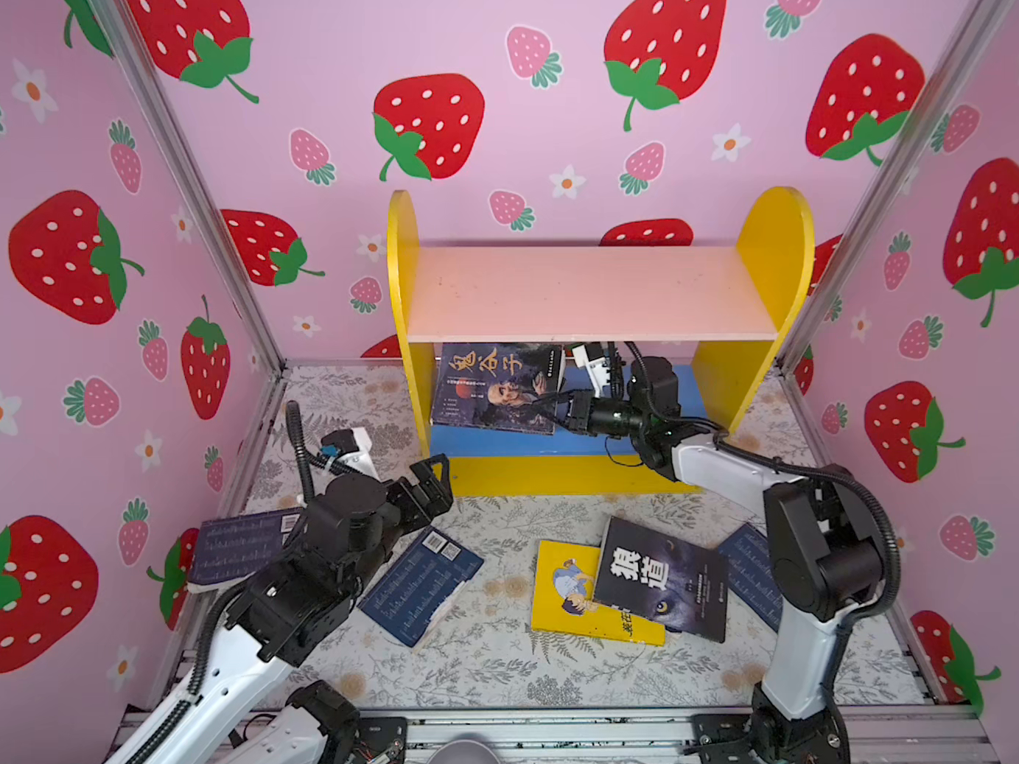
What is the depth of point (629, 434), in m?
0.810
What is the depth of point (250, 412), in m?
1.199
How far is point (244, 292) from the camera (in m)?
1.102
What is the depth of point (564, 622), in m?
0.860
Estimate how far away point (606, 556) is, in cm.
88.8
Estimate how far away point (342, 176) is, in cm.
94.7
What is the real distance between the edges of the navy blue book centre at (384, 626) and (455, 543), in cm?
17.6
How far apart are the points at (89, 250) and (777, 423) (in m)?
1.231
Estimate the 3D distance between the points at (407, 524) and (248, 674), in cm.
22.3
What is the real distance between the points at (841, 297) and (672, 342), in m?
0.342
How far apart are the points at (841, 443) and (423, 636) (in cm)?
90.9
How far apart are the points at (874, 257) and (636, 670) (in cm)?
86.0
